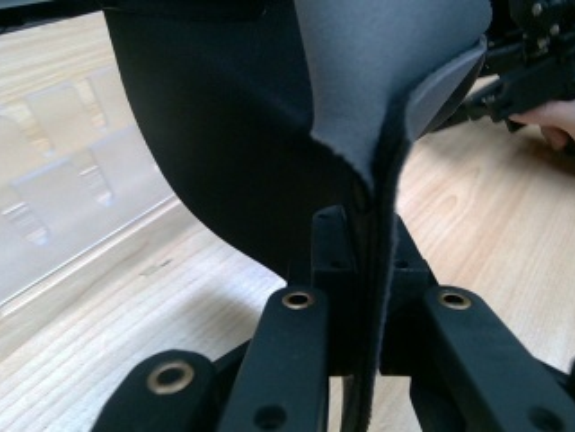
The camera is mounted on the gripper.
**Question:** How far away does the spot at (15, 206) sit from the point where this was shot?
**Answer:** Depth: 7.7 in.

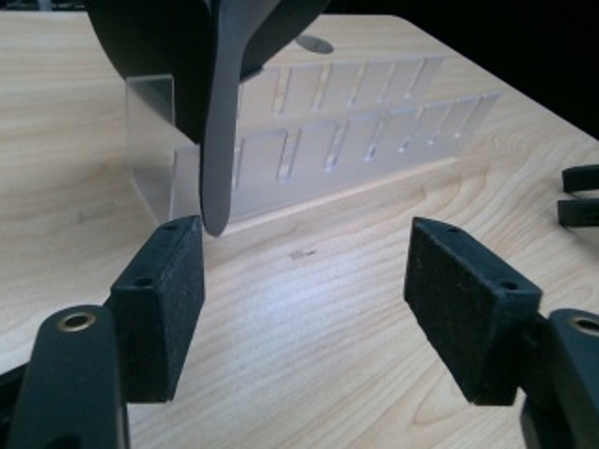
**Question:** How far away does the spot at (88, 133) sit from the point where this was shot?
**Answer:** Depth: 10.8 in.

